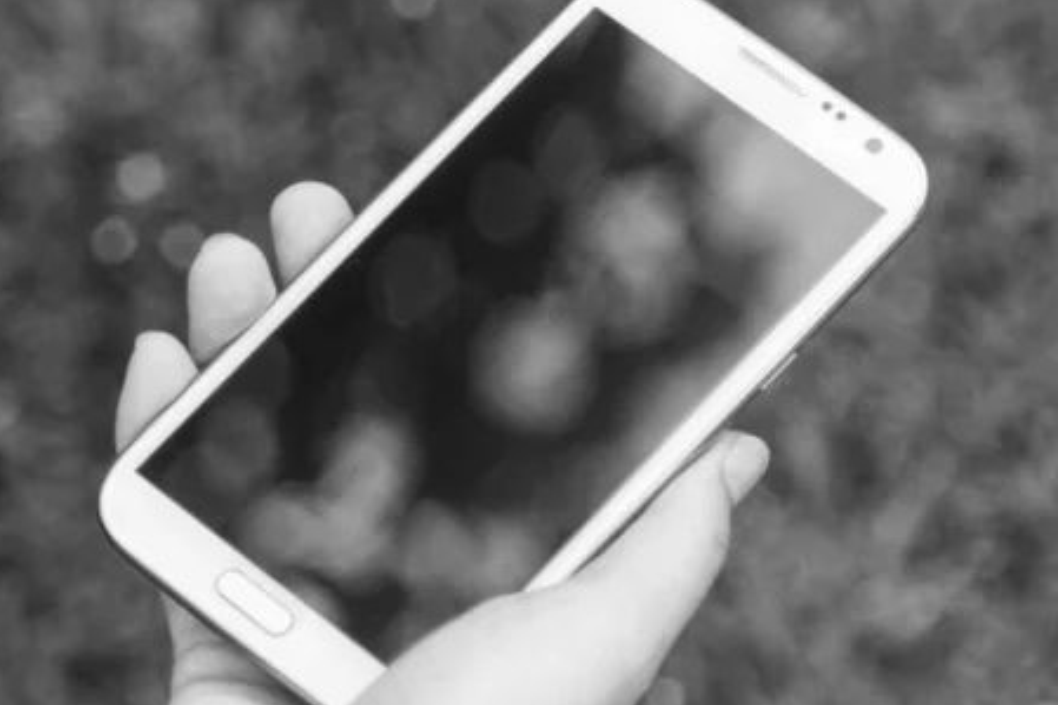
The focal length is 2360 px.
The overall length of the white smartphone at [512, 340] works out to 15.3 centimeters.
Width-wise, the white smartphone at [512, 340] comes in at 7.6 centimeters.
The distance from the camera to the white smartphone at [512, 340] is 44.5 centimeters.
